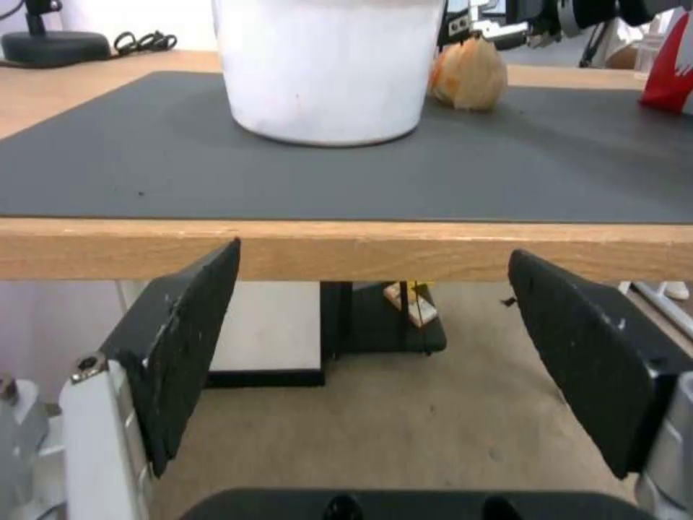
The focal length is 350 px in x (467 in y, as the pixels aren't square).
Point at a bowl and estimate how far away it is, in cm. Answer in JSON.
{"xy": [325, 68], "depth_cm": 26.5}
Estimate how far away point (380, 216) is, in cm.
22.0
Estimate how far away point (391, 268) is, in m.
0.216
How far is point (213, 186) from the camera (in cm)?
24.1
